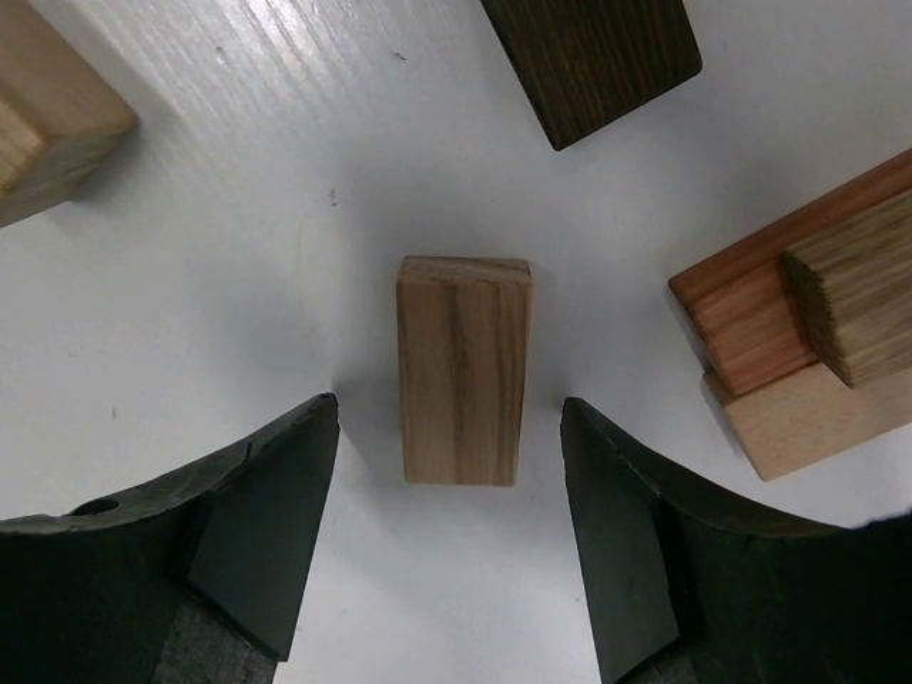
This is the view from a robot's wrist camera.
### Which direction, left or right, aligns the end effector with the mid-brown rectangular wooden brick located at (736, 298)?
1. left 2. right
2

### Q: lateral offset of the brown wood block located at (463, 307) from the end effector's fingertips.
0.5 cm right.

